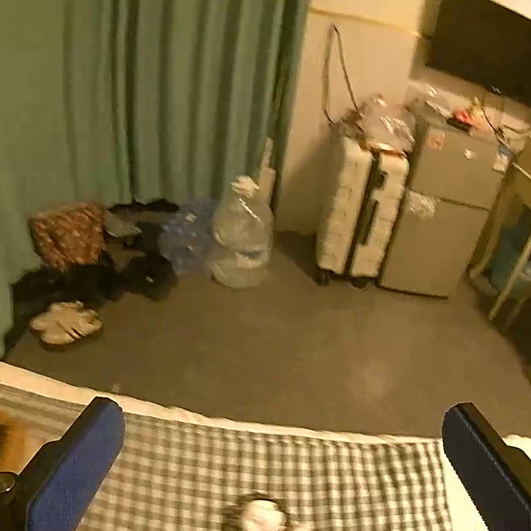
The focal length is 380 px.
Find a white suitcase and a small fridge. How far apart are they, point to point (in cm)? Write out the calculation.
White suitcase: at (359, 214), depth ≈ 147.0 cm
Small fridge: at (452, 186), depth ≈ 135.9 cm
Gap across the image ≈ 37.7 cm
Depth gap = 147.0 − 135.9 = 11.1 cm
Straight-line distance = √(gap across the image² + depth gap²) = √(37.7² + 11.1²) = 39.3 cm
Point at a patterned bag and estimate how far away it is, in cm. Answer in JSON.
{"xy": [66, 234], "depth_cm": 142.9}
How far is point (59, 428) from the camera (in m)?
0.416
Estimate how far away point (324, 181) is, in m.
1.793
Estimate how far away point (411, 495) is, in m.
0.416
